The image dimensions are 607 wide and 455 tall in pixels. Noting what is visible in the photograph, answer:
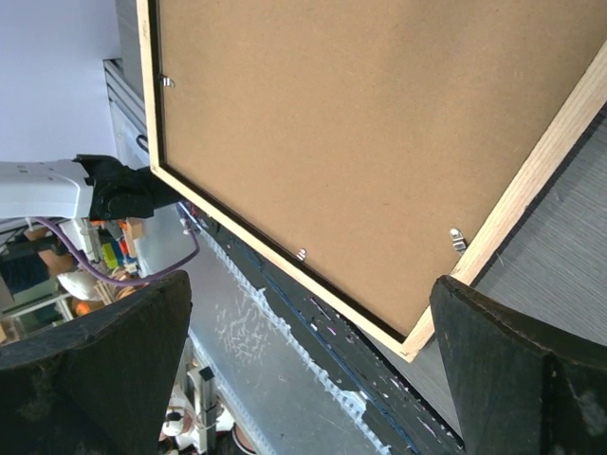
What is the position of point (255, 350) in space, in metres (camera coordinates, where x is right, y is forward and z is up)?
(-0.076, 0.655, -0.196)

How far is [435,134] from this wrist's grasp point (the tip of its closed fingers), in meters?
0.150

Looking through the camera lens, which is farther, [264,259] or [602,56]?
[264,259]

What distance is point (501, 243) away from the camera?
0.248 m

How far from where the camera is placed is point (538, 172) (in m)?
0.215

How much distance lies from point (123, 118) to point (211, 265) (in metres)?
0.333

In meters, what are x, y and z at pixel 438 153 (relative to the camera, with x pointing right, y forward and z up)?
(0.085, 0.255, 0.047)

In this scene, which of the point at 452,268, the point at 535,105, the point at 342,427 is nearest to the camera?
the point at 535,105

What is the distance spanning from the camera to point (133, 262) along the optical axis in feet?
3.630

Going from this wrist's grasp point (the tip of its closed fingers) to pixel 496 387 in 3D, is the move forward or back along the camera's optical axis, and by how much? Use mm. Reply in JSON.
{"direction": "back", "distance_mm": 55}

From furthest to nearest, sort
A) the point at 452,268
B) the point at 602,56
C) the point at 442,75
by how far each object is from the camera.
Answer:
the point at 452,268 → the point at 442,75 → the point at 602,56

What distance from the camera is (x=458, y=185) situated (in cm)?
25.2

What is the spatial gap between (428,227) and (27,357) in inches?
9.82

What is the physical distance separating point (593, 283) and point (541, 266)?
0.094ft

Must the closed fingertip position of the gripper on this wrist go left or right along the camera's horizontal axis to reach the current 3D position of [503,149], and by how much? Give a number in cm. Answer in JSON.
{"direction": "right", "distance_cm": 10.8}

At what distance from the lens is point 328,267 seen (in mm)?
378

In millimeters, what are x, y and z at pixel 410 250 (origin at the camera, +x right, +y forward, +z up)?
(79, 302, -17)

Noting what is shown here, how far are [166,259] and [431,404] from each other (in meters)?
0.665

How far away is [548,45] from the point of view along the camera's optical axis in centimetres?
19.0

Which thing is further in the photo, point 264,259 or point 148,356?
point 264,259

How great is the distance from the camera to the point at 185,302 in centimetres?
14.5

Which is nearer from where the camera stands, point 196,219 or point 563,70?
point 563,70

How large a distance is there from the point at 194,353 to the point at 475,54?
2.999 ft

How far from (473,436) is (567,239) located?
0.544 feet

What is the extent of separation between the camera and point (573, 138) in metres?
0.198

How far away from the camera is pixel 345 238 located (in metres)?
0.346

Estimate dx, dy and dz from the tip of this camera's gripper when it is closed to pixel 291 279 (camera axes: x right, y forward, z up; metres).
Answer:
(-0.016, 0.344, -0.042)
